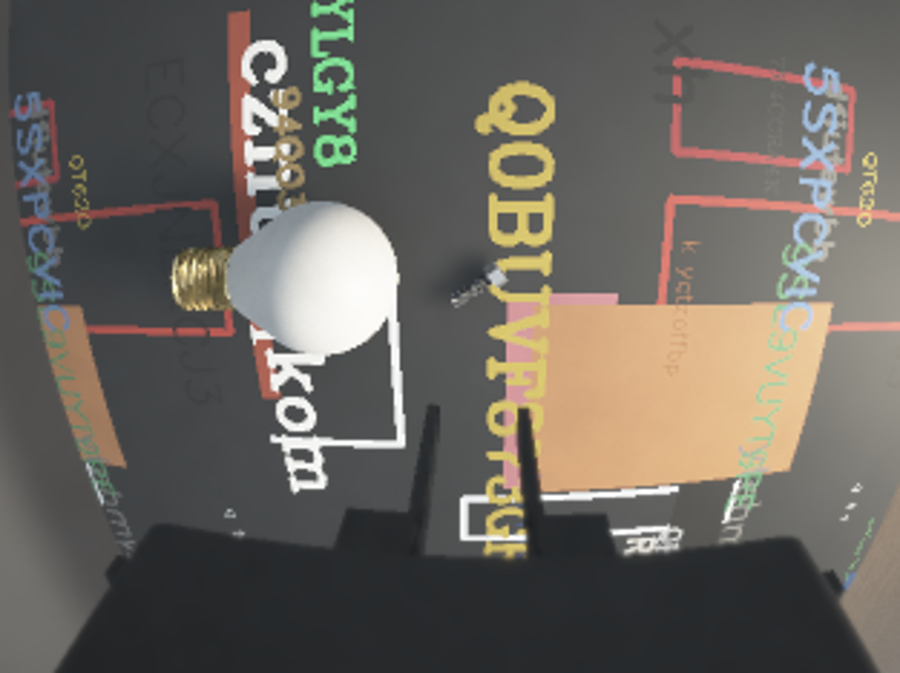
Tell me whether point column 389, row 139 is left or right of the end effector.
Pretty sure it's left.

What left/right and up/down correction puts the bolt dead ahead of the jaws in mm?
Translate 0 millimetres right and 7 millimetres up.

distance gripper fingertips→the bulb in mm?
My estimate: 78 millimetres.

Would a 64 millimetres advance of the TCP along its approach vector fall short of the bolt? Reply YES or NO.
YES

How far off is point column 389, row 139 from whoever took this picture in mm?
The camera is 210 millimetres from point column 389, row 139.

